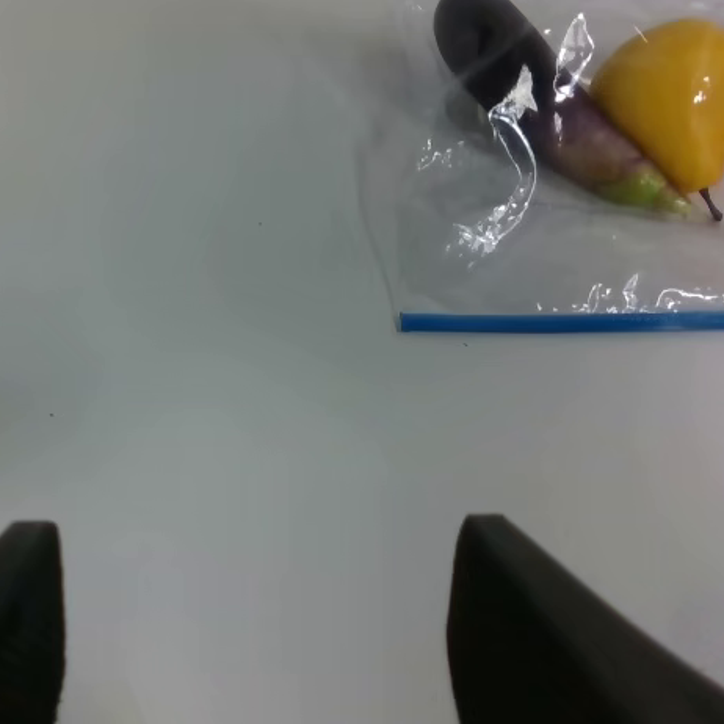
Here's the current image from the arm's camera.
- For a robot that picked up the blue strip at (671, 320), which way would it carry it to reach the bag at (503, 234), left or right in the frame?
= left
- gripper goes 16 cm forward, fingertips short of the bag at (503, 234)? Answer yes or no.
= Yes
